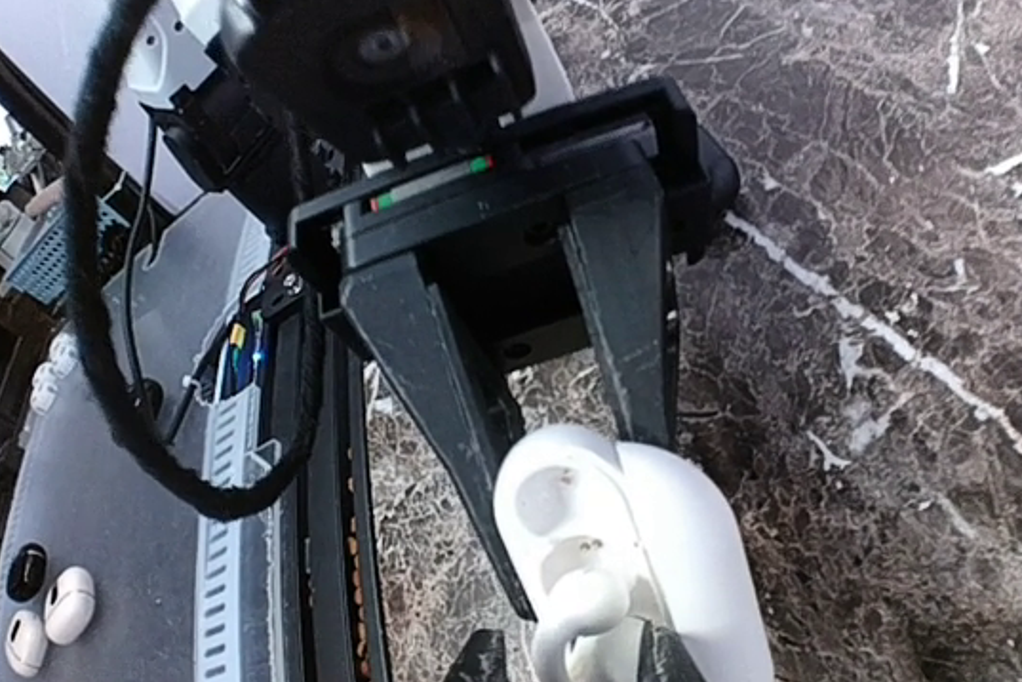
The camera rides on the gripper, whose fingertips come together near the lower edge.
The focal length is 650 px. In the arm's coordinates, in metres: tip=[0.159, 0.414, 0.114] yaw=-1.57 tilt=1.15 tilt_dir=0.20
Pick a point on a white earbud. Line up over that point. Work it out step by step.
White earbud: pixel (69, 599)
Where the gripper would land: (592, 663)
Error right in the picture ~ -0.390 m
Error up in the picture ~ 0.032 m
Picture right, in the arm's axes = (cos(yaw), sin(yaw)) = (cos(-1.57), sin(-1.57)) = (0.001, -1.000)
Picture up, in the arm's axes = (-sin(yaw), cos(yaw)) = (1.000, 0.001)
Move = error right * picture right + error up * picture up = -0.390 * (0.001, -1.000) + 0.032 * (1.000, 0.001) = (0.032, 0.390) m
Target = tip + move = (0.159, 0.414) + (0.032, 0.390) = (0.191, 0.804) m
Distance to move = sqrt(0.032**2 + 0.390**2) = 0.391 m
Lined up already (within 0.02 m)? 0.391 >= 0.02, so no
